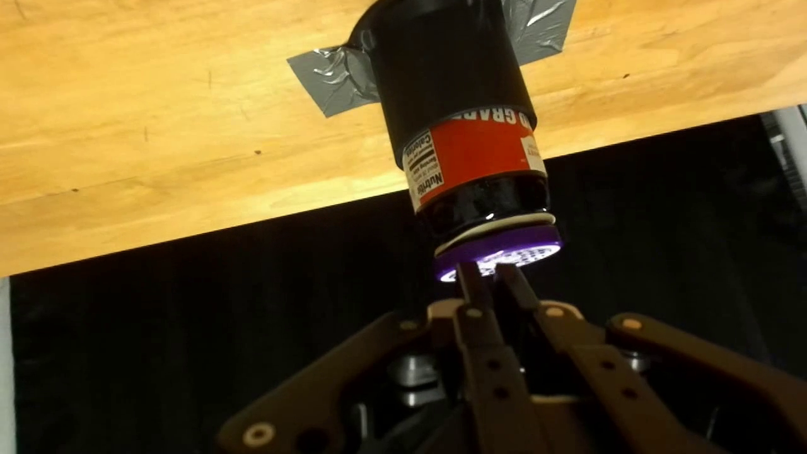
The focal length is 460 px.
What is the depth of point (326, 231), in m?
0.809
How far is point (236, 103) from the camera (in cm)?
28.6
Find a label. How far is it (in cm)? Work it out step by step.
Pixel: (480, 145)
Edge pixels: (404, 172), (532, 135)
Size in pixels = sqrt((532 - 404)^2 + (172 - 135)^2) = 133 px
Actual size ≈ 6.6 cm
Depth = focal length * actual size / size in pixels = 460 * 6.6 / 133 = 22.8 cm
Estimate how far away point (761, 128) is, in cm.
84.6
